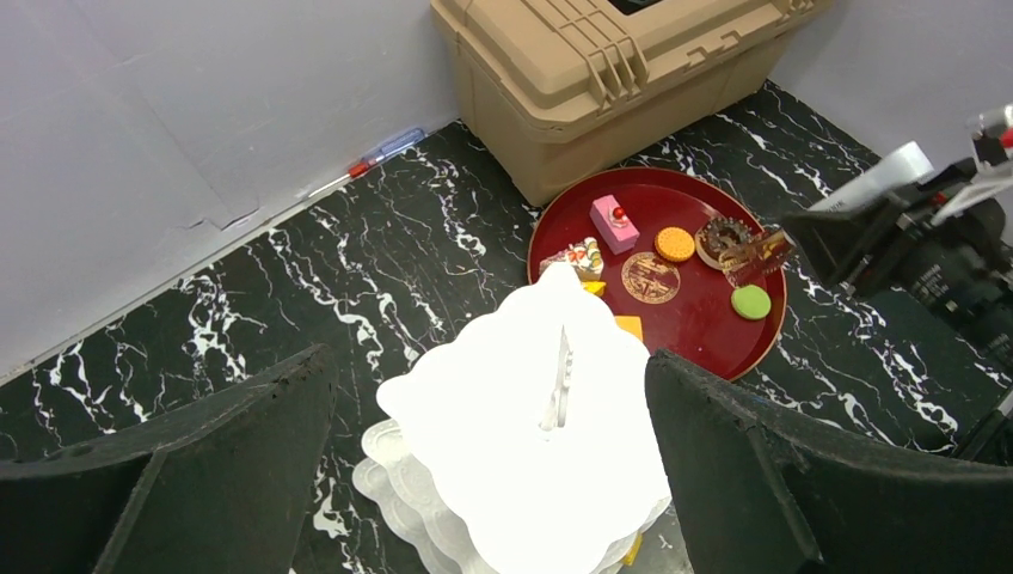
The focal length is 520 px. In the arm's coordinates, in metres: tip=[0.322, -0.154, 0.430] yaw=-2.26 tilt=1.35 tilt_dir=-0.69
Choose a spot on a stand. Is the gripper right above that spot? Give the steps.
Stand: at (514, 413)
Spot straight below the gripper: (485, 452)
Gap right in the picture ≈ 0.016 m
Gap up in the picture ≈ 0.023 m
Picture right, in the arm's axes = (cos(yaw), sin(yaw)) = (cos(-2.26), sin(-2.26)) = (-0.636, -0.772)
Picture up, in the arm's axes = (-sin(yaw), cos(yaw)) = (0.772, -0.636)
Move = gap right × picture right + gap up × picture up = 0.016 × (-0.636, -0.772) + 0.023 × (0.772, -0.636) = (0.008, -0.027) m
New position = tip + move = (0.322, -0.154) + (0.008, -0.027) = (0.330, -0.181) m
Distance to move = √(0.008² + (-0.027)²) = 0.028 m
Lined up (within 0.02 m)? 0.028 ≥ 0.02, so no
